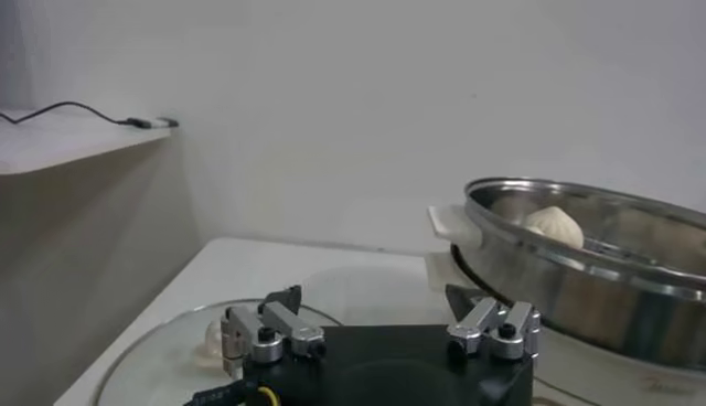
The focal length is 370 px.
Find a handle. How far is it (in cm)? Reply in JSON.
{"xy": [455, 227], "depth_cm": 36.9}
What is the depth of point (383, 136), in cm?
69.7
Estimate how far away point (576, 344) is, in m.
0.288
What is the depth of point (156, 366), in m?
0.406
